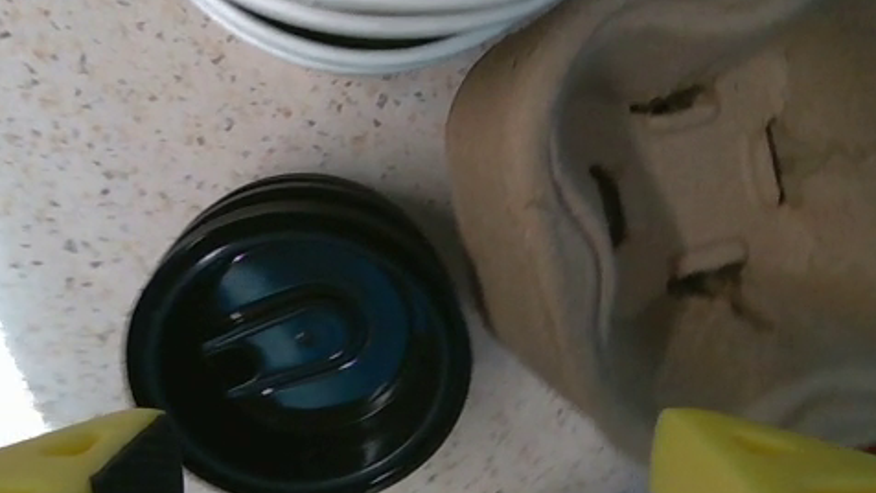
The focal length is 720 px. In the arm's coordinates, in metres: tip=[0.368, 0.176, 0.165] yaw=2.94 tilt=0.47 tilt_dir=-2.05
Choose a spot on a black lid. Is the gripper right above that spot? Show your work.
Black lid: pixel (297, 337)
Spot straight below the gripper: (355, 298)
Error right in the image: about -0.016 m
Error up in the image: about -0.011 m
Image right, in the arm's axes = (cos(yaw), sin(yaw)) = (cos(2.94), sin(2.94)) = (-0.980, 0.200)
Image up, in the arm's axes = (-sin(yaw), cos(yaw)) = (-0.200, -0.980)
Move = error right * image right + error up * image up = -0.016 * (-0.980, 0.200) + (-0.011) * (-0.200, -0.980) = (0.018, 0.008) m
Target = tip + move = (0.368, 0.176) + (0.018, 0.008) = (0.386, 0.184) m
Distance to move = sqrt(0.018^2 + 0.008^2) = 0.01970 m
Lined up (within 0.02 m)? 0.01970 < 0.02, so yes
